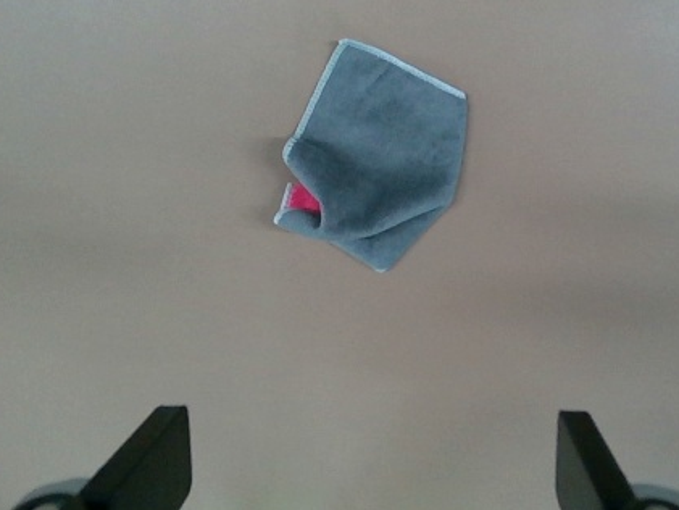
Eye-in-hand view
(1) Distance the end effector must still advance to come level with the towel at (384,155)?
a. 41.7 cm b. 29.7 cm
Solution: a. 41.7 cm
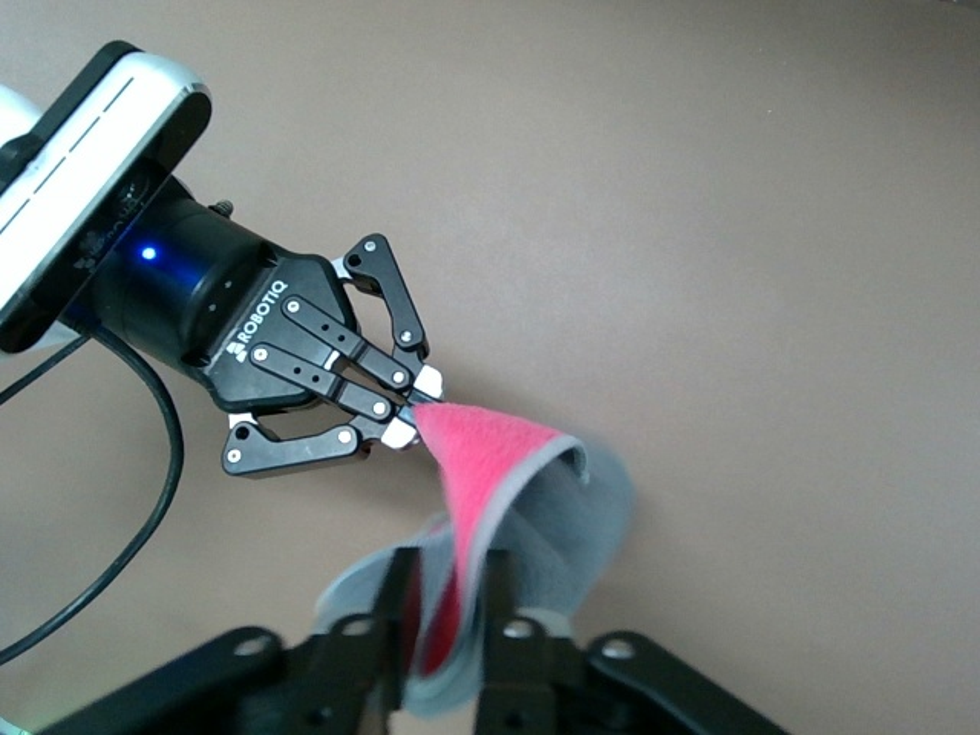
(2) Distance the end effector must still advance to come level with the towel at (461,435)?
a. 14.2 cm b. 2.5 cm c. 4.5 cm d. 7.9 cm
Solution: b. 2.5 cm
